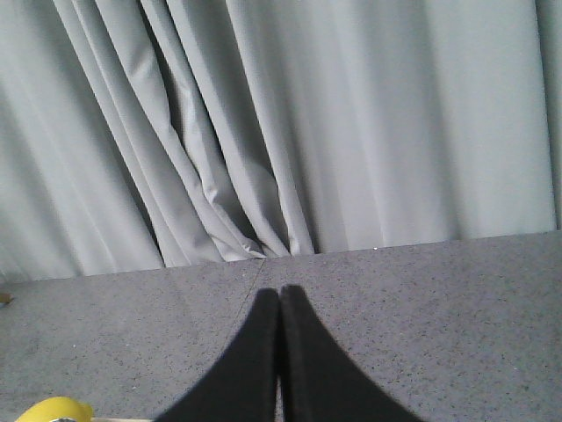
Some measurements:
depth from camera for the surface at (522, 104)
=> That's 0.532m.
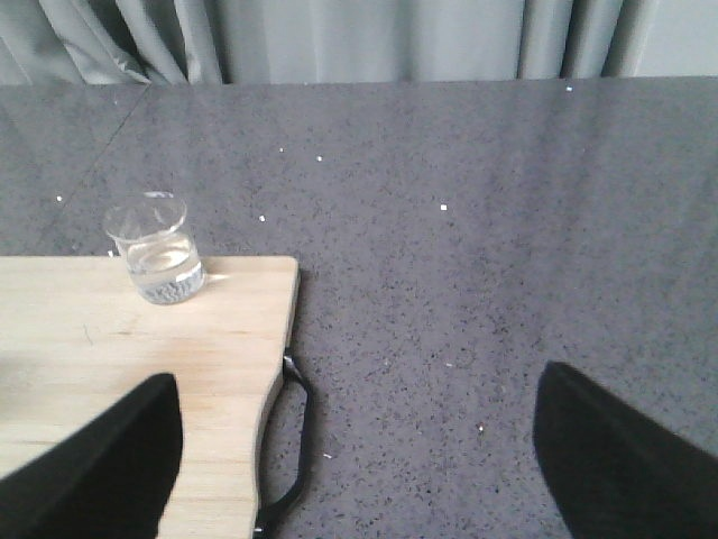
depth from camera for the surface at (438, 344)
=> That's 0.360m.
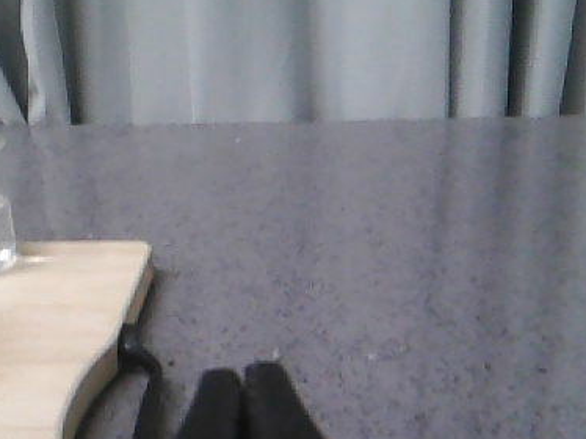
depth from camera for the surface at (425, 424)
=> That's 0.280m.
